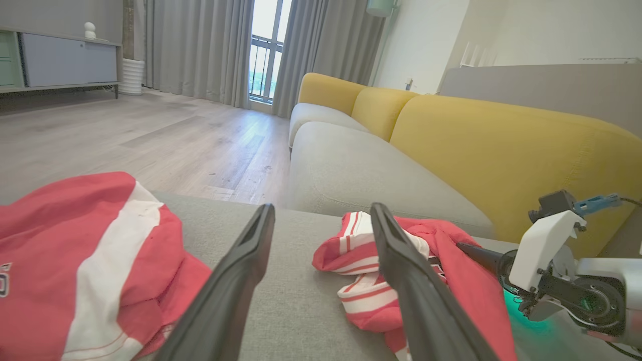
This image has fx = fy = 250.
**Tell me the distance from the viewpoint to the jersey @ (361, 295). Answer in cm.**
21.6 centimeters

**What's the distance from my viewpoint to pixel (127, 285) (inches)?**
6.4 inches

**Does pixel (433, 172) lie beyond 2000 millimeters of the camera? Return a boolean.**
false

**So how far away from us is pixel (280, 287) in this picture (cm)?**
23.9 centimeters

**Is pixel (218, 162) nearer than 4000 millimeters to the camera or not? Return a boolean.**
true

